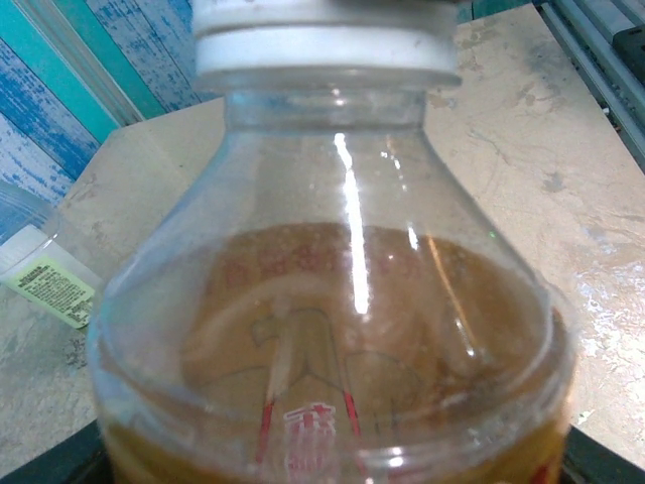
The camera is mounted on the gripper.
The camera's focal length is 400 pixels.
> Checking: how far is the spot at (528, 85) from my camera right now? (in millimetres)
399 millimetres
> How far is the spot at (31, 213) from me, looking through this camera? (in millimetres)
277 millimetres
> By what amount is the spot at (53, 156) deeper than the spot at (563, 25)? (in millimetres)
155 millimetres
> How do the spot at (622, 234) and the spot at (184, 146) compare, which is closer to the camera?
the spot at (622, 234)
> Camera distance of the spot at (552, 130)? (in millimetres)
349 millimetres
